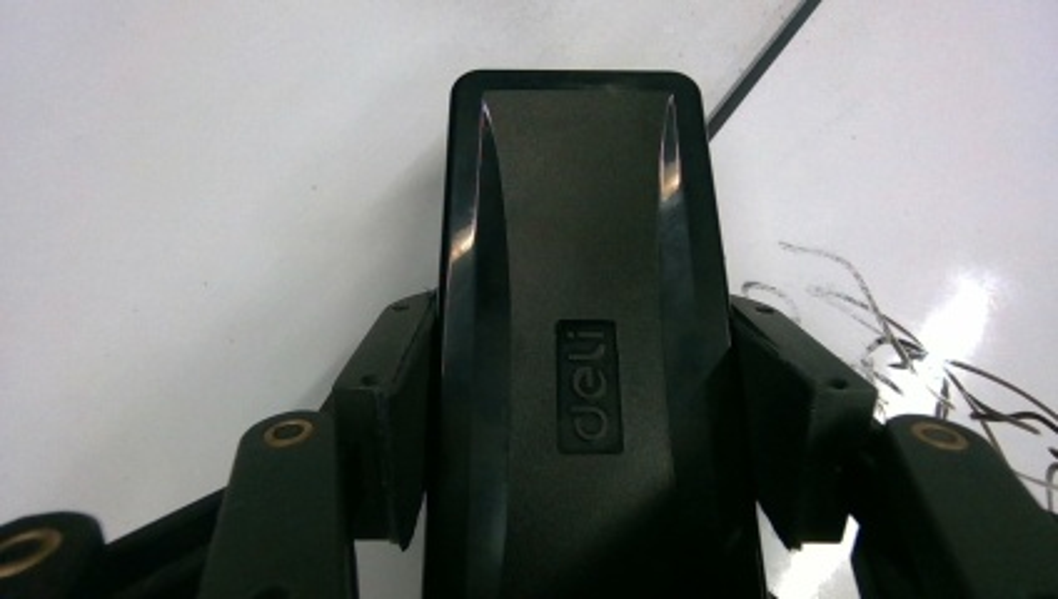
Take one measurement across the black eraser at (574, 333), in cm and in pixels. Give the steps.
True size ~ 4.3 cm
Opposite edges: (442, 333), (727, 333)
Apparent size = 727 - 442 = 285 px
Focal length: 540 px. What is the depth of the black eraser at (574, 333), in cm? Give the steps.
Distance = focal length * true size / apparent size = 540 * 4.3 / 285 = 8.1 cm
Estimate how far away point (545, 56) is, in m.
0.153
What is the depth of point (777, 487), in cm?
7.2
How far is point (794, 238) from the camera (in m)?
0.128
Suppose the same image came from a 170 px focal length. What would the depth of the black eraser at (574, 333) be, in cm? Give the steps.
Distance = focal length * true size / apparent size = 170 * 4.3 / 285 = 2.6 cm
